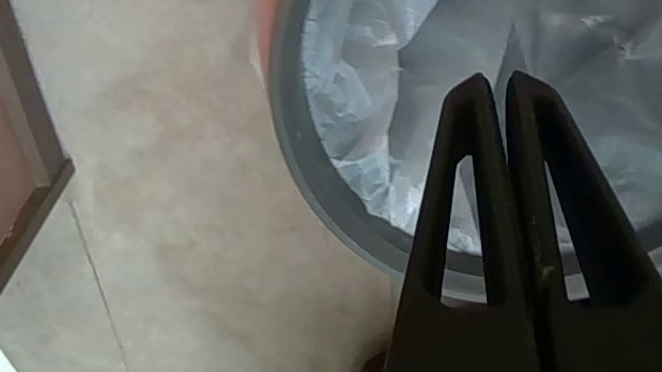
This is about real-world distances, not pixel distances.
<question>How far is the spot at column 90, row 279 away from the spot at column 13, row 128?</question>
<answer>8.4 inches</answer>
<question>How far are the spot at column 125, row 21 and the spot at column 165, row 336 from each other?</question>
<answer>14.9 inches</answer>
<question>nearer the camera? the spot at column 13, row 128 or the spot at column 90, row 279</question>
<answer>the spot at column 13, row 128</answer>
<question>The spot at column 165, row 336 is it farther from camera than the spot at column 125, row 21?</question>
<answer>yep</answer>
<question>What's the depth to the spot at column 260, row 268?</question>
<answer>30.0 inches</answer>
